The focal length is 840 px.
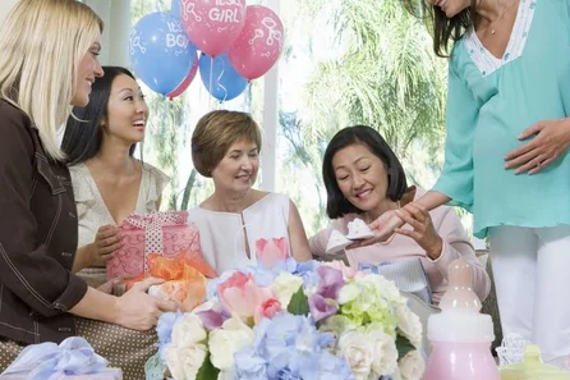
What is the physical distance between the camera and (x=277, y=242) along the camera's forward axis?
41.0 inches

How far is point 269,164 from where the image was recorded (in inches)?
166

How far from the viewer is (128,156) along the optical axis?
9.63 feet

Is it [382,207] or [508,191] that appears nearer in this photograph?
[508,191]

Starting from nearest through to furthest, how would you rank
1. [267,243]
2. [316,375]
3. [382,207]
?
[316,375] → [267,243] → [382,207]

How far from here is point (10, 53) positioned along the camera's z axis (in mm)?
1834

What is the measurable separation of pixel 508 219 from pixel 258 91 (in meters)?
2.48

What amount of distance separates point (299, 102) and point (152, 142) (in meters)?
0.78

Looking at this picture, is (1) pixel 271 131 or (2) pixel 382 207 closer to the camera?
(2) pixel 382 207

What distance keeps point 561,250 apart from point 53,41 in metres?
1.23

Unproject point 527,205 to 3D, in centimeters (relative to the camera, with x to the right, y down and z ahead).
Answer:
(56, 4, 194)

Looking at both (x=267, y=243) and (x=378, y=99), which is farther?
(x=378, y=99)

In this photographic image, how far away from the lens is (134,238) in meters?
2.44

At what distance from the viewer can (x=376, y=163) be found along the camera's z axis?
2.75 meters

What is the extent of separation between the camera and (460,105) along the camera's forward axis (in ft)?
7.26

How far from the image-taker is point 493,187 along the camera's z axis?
2.00 meters

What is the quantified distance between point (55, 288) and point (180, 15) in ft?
5.93

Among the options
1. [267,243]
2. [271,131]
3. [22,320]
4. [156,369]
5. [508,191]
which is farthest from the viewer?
[271,131]

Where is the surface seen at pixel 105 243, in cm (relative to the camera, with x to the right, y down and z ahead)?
(-53, 16, 244)

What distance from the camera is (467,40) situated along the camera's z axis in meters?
2.12

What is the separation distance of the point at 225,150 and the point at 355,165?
1.48 ft

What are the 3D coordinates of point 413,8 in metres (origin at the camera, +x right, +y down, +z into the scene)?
(0.35, -0.49, 2.28)

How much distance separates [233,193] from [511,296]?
45.8 inches
